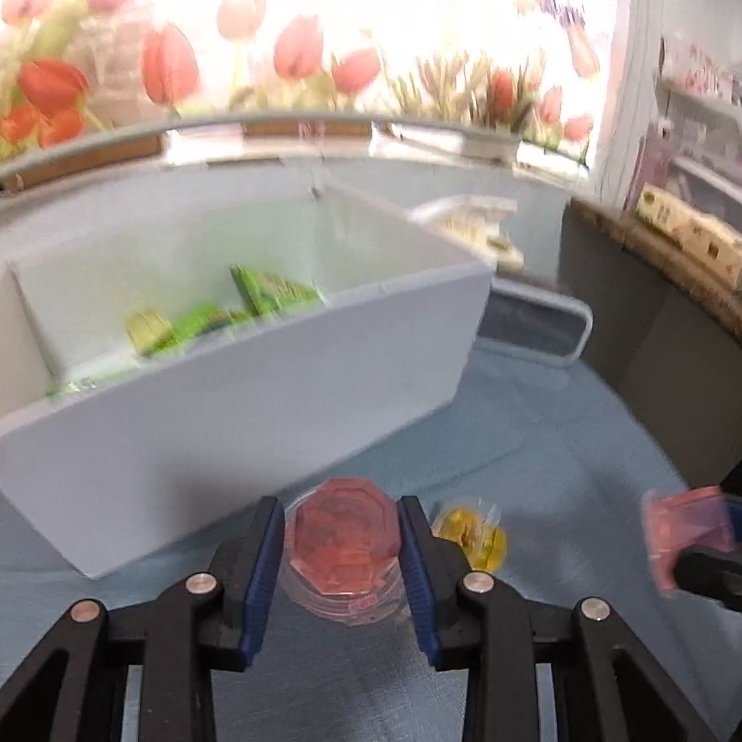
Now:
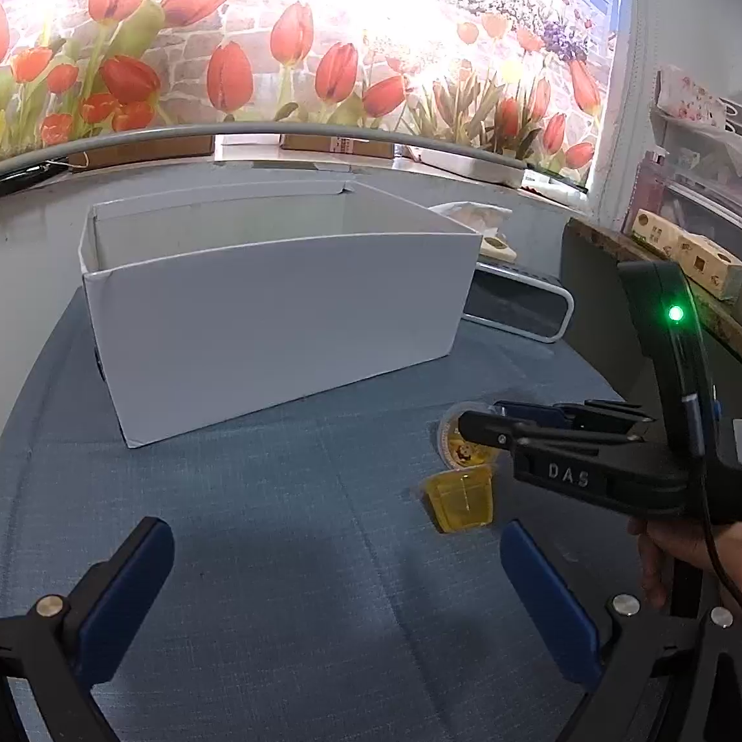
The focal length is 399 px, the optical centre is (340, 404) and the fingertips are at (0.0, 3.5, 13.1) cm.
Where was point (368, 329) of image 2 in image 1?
[349, 404]
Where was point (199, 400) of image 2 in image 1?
[150, 525]
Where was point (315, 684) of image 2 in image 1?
out of view
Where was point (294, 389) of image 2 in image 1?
[264, 484]
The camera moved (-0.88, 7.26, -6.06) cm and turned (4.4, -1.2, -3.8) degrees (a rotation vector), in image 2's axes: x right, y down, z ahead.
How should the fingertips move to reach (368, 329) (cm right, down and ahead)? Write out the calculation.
Match in image 1: (349, 404)
Lens distortion: small
Corrected for the turn = (349, 404) rotated by (-4.4, 1.2, 3.8) degrees = (356, 436)
Shift in y = 436 - 329 = 107 px
Pixels from centre = 436 - 404 = 32 px
Depth = (focal length * move down - pixels from centre * move ahead) / shift = (399 * 7.26 - 32 * (-6.06)) / 107 = (2896.74 - (-193.92)) / 107 = 3090.66 / 107 = 28.9 cm
Right of the camera = (x - centre x) * depth / focal length = (368 - 340) * 28.9 / 399 = 2.0 cm
Down from the camera = (y - centre y) * depth / focal length = (329 - 404) * 28.9 / 399 = -5.4 cm
Offset = (right, down, depth) - fingertips = (2.0, -5.4, 28.9) - (0.0, 3.5, 13.1) = (2.0, -8.9, 15.8) cm
Between the fingers? no
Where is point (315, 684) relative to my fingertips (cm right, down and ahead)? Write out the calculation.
Match in image 1: out of view, so can't triangulate
Depth by eye: about 14.4 cm
Right of the camera: about -1.1 cm
Down from the camera: about 12.3 cm
Offset = (right, down, depth) - fingertips = (-1.1, 12.3, 14.4) - (0.0, 3.5, 13.1) = (-1.1, 8.8, 1.3) cm
Between the fingers? no
